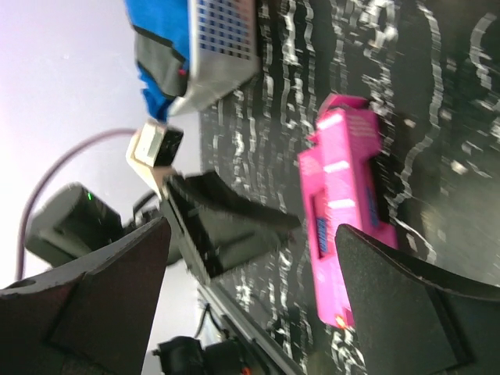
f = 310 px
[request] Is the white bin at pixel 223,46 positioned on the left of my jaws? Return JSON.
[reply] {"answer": true}
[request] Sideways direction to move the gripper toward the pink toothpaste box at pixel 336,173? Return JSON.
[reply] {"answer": "right"}
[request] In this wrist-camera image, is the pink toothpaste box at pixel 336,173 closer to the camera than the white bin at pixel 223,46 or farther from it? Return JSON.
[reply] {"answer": "closer"}
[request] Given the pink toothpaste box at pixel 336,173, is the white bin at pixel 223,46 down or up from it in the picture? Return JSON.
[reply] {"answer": "up"}
